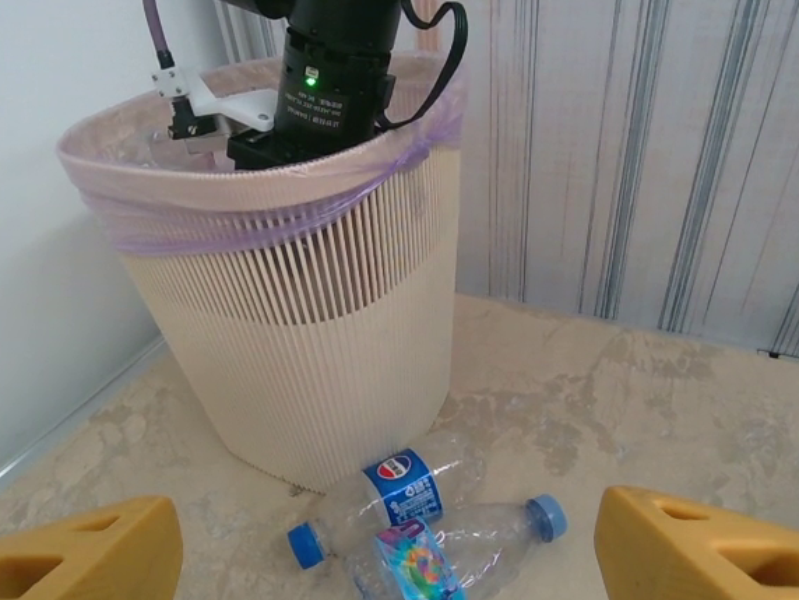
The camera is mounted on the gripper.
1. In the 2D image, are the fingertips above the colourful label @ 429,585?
yes
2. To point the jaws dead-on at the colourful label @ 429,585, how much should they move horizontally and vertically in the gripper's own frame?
right by 3.1cm / down by 23.8cm
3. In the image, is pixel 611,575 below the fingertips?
yes
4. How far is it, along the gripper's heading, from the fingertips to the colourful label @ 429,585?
approx. 16.9cm
